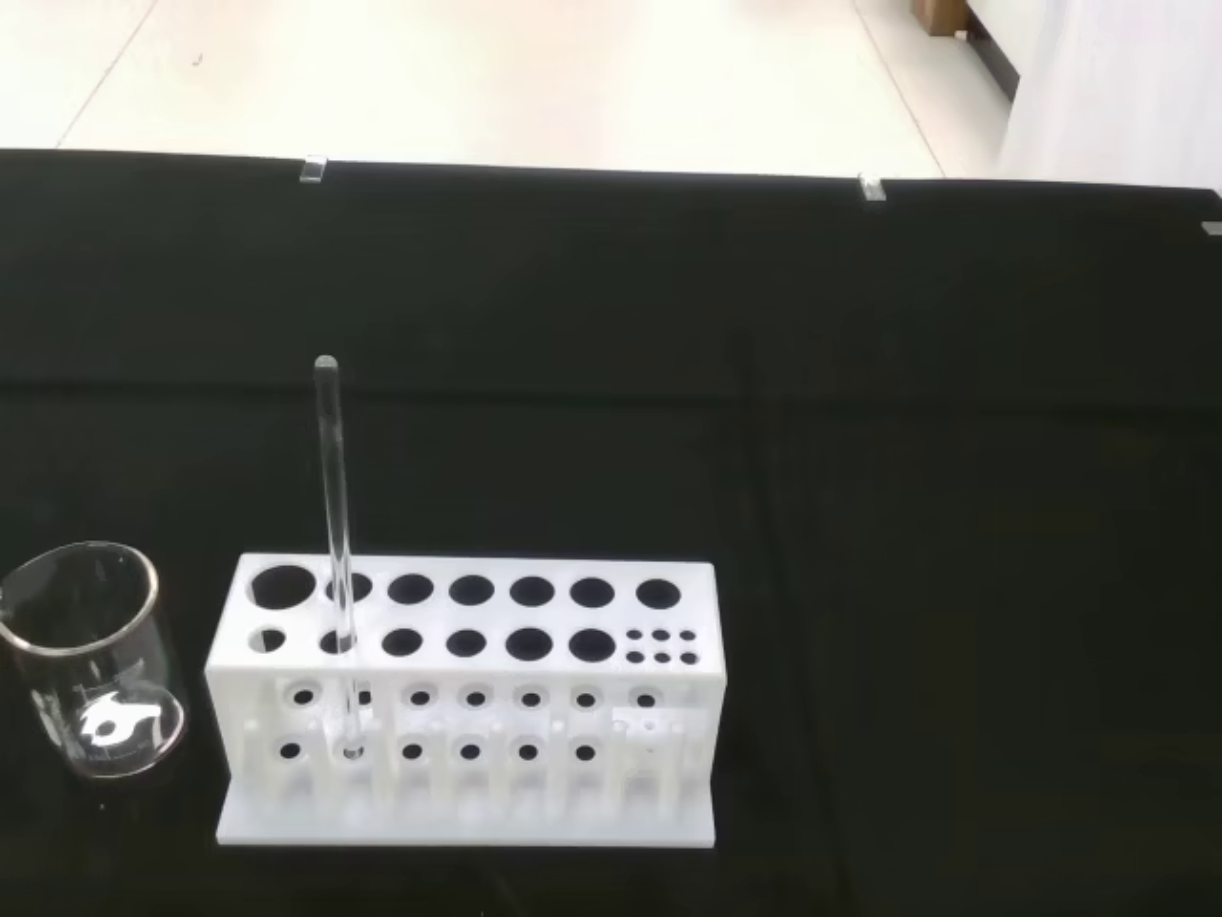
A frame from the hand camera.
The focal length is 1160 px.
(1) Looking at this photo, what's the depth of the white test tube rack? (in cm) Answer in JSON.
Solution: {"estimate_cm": 52.2}
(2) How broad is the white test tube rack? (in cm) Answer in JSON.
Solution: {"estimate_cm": 13.1}
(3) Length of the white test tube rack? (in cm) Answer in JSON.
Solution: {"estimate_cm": 22.5}
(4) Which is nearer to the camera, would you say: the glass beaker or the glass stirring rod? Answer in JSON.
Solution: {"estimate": "glass stirring rod"}
